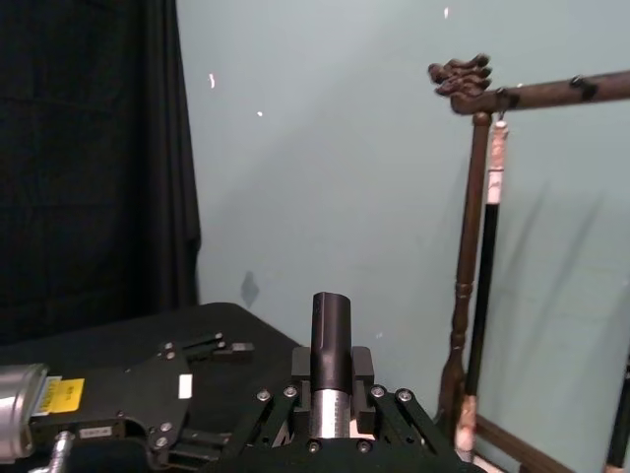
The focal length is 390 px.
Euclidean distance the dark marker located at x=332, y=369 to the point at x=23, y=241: 82 centimeters
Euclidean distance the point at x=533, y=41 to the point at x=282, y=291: 49 centimeters
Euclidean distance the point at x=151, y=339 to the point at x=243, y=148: 37 centimeters
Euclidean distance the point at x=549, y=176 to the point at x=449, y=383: 20 centimeters
